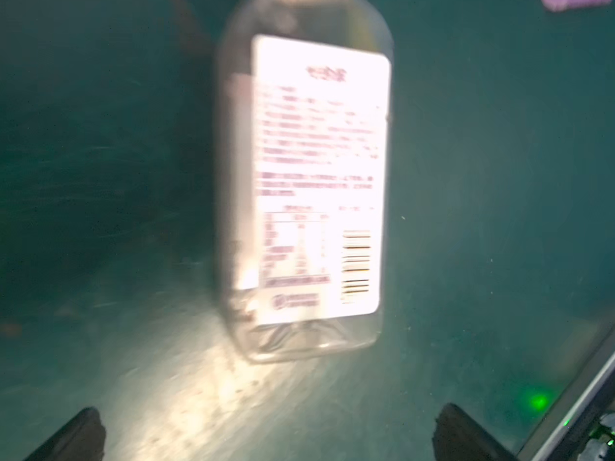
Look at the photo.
What left/right and up/down correction puts the white-capped bottle @ (305,49) dead ahead of the jaws? In mm, please. 15 millimetres to the right / 89 millimetres up
Please tell me the depth of the white-capped bottle @ (305,49) as seen from the camera. In mm, please. 116 millimetres
